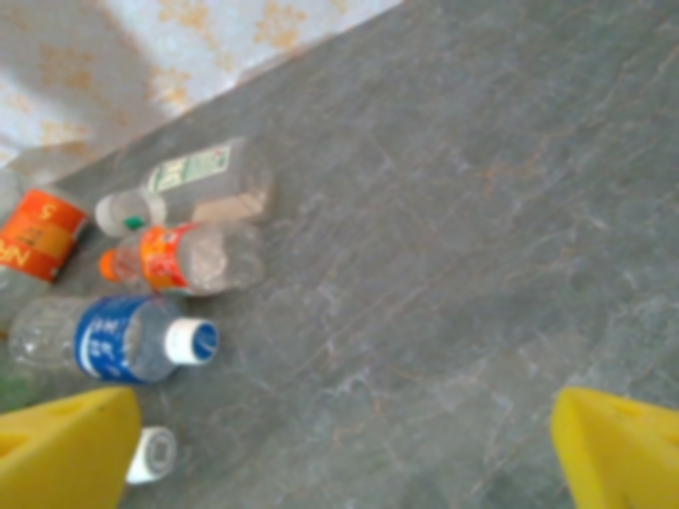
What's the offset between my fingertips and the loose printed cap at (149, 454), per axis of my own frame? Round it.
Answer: left: 5 inches, then down: 6 inches, then forward: 4 inches
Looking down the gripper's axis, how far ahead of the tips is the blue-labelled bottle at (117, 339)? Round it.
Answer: around 6 inches
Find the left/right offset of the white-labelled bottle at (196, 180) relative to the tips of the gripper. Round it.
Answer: left: 5 inches
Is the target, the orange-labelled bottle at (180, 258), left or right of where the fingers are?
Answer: left
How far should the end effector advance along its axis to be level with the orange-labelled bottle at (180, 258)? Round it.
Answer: around 8 inches
